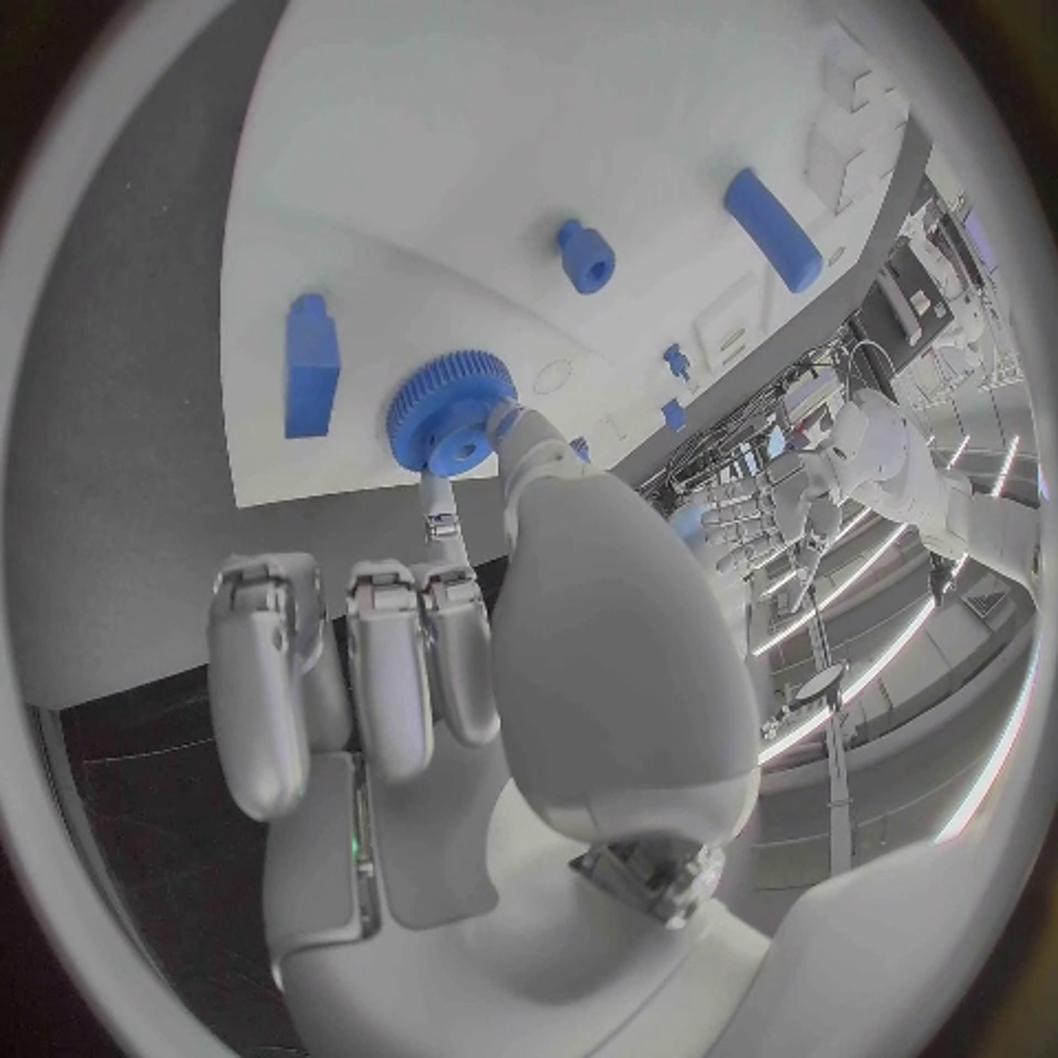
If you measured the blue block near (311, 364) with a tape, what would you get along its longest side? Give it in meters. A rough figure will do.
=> 0.03 m
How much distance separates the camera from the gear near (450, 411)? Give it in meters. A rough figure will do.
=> 0.11 m
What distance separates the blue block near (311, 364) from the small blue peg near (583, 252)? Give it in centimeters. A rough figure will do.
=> 7 cm
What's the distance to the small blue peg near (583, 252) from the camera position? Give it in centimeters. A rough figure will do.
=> 6 cm
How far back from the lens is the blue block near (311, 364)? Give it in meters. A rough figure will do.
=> 0.05 m
